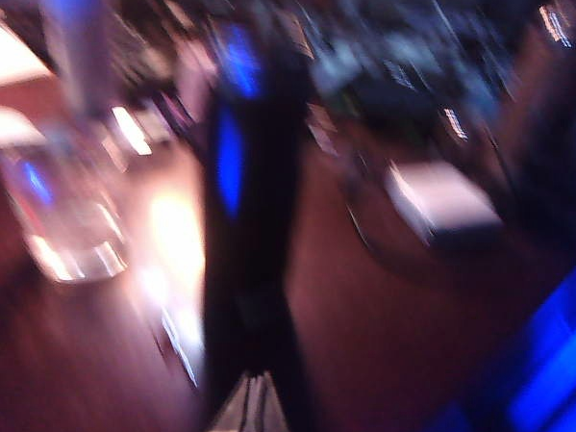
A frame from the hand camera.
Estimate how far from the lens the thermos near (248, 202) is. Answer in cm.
26.0 cm.
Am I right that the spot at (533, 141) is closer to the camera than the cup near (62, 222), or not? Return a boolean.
False
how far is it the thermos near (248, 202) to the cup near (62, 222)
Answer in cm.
14.5 cm.
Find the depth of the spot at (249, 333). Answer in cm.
31.1 cm.
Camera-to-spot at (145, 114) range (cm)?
59.5 cm.
